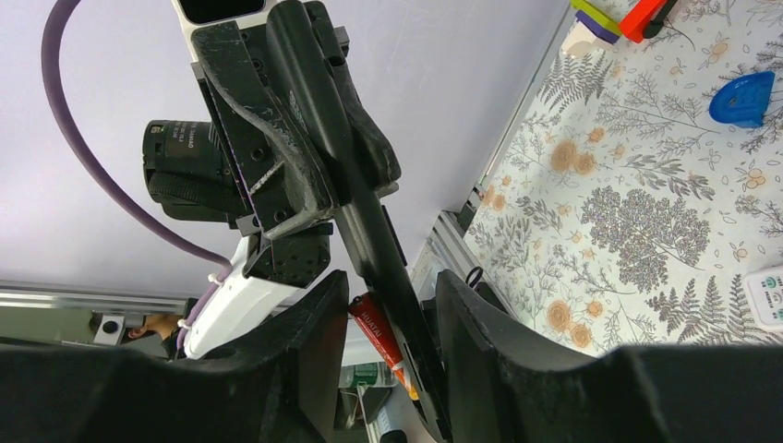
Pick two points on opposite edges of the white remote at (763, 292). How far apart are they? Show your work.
Real span: about 4.9 cm
Edge pixels: (763, 269), (763, 329)
Span in pixels = 329 - 269 = 60 px
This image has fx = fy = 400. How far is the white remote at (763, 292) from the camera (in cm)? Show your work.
Depth = focal length * real span / span in pixels = 400 * 4.9 / 60 = 32.7 cm
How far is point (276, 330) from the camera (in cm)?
8.7
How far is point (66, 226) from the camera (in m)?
0.648
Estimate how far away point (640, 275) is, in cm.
43.3
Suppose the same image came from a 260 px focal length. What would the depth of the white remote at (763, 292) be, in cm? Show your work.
Depth = focal length * real span / span in pixels = 260 * 4.9 / 60 = 21.2 cm
